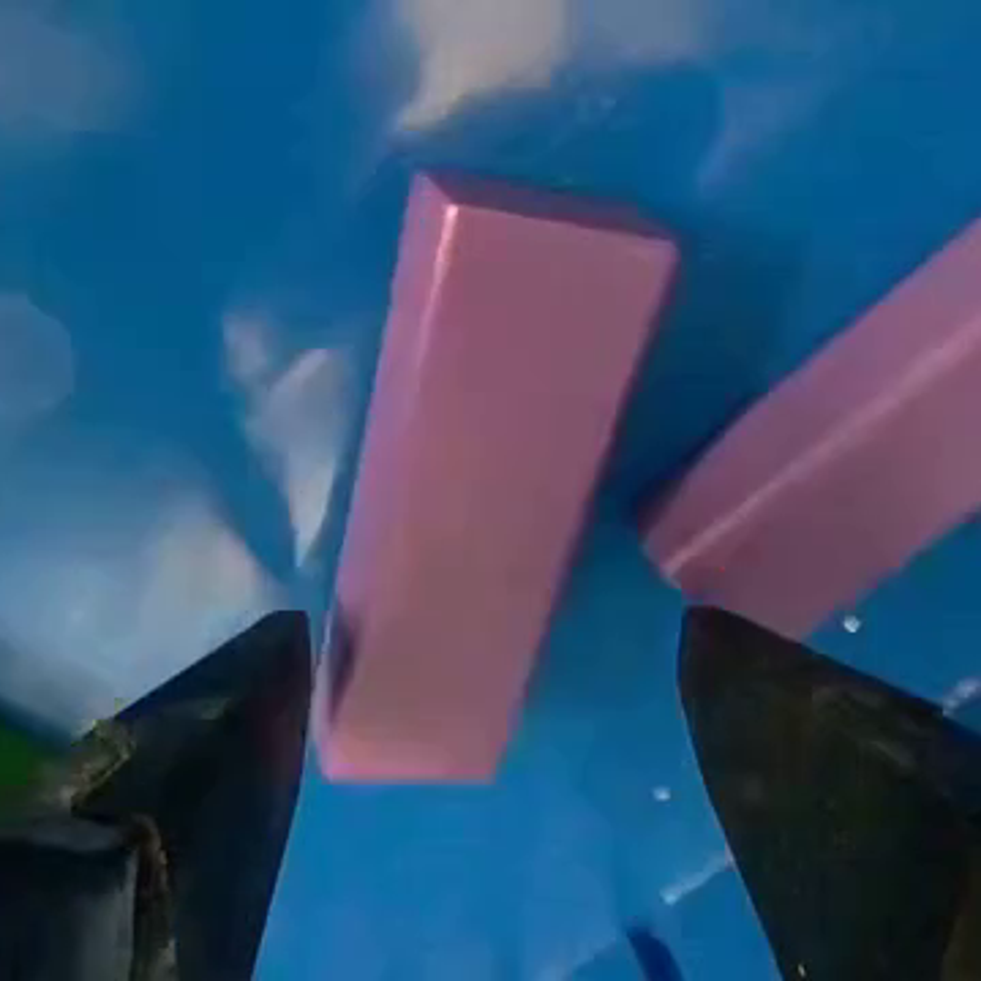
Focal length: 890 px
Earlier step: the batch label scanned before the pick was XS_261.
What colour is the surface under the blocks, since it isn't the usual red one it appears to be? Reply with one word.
Blue

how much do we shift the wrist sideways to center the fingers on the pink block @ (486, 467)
It's 0.003 meters to the left.

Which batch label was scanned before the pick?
The batch label scanned before the pick was XS_261.

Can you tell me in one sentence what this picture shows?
Two pink rectangular blocks lie on a blue surface with pale patches, with the dark tips of a gripper reaching in from the bottom of the view.

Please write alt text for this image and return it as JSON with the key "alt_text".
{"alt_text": "Close-up from a gripper camera of two pink blocks on a blue surface, with dark gripper fingers at the lower left and right."}

